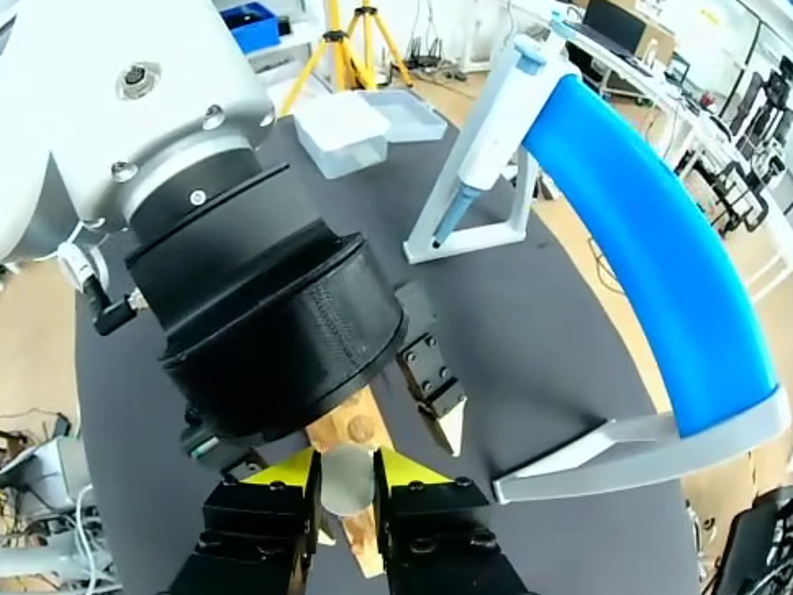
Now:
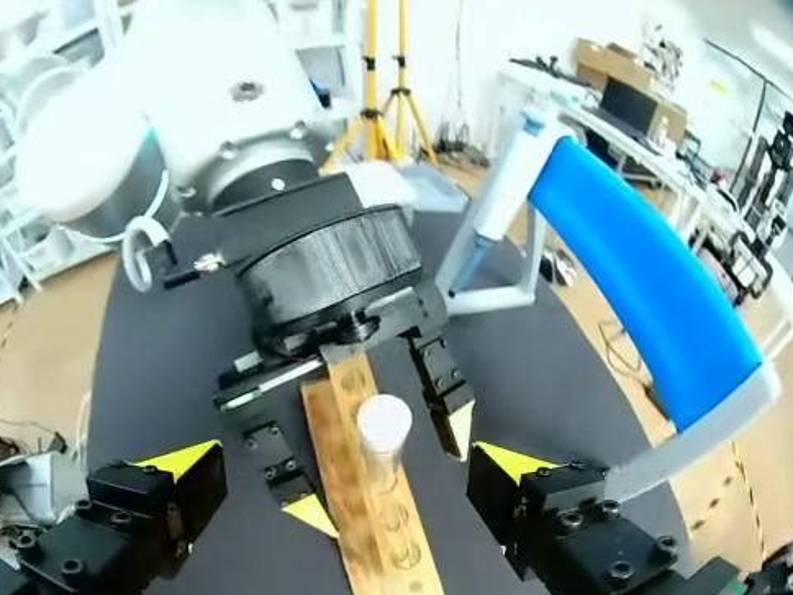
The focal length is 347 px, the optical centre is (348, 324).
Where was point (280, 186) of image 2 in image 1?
[202, 199]
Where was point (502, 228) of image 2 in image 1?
[491, 177]
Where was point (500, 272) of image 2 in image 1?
[487, 208]
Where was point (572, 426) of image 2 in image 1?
[567, 377]
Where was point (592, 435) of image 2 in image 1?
[588, 385]
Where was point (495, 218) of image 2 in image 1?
[484, 166]
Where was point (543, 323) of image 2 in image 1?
[533, 262]
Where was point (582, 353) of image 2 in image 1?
[577, 295]
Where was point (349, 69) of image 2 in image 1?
out of view
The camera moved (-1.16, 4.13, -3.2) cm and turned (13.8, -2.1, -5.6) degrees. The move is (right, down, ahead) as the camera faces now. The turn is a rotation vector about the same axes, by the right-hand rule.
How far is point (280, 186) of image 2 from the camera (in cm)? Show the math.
In image 1: (202, 199)
Lens distortion: too large to triangulate
Depth: about 14.9 cm
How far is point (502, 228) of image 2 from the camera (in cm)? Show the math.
In image 1: (491, 177)
Lens distortion: too large to triangulate
Depth: about 27.1 cm
